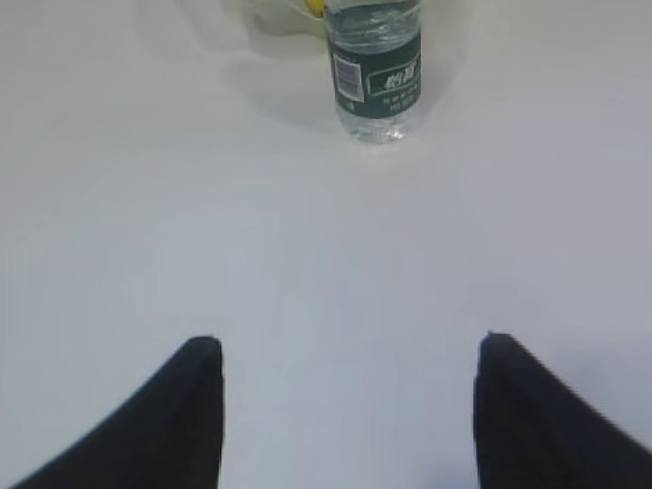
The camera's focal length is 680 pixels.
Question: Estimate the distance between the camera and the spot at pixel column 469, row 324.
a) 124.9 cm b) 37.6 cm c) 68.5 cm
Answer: b) 37.6 cm

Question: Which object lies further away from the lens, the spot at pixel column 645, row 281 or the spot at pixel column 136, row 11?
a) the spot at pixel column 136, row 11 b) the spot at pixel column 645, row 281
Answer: a) the spot at pixel column 136, row 11

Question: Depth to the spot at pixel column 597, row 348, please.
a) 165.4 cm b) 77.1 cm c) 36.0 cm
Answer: c) 36.0 cm

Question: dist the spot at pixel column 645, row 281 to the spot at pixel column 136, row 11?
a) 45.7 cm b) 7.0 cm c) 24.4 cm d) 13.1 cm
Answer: a) 45.7 cm

